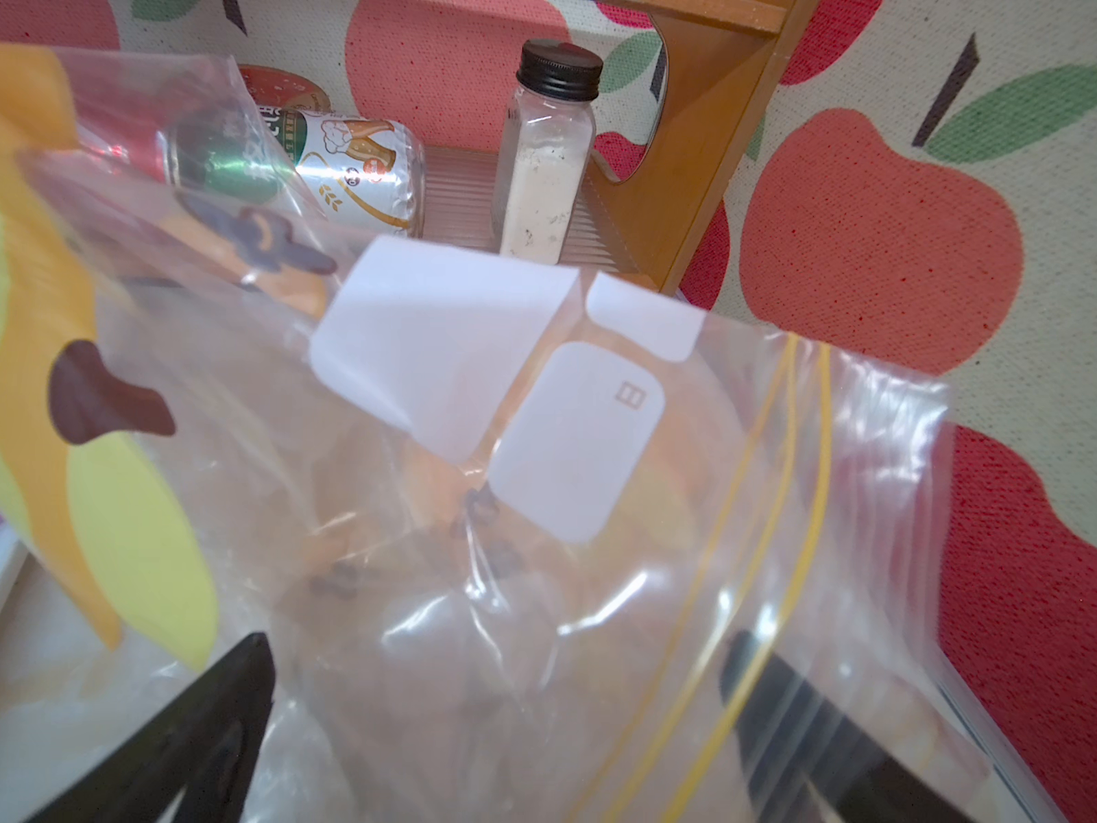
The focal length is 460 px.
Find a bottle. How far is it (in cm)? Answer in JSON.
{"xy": [551, 118], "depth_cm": 23.7}
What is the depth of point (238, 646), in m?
0.088
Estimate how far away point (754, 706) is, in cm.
8.7
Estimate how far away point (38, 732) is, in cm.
12.6
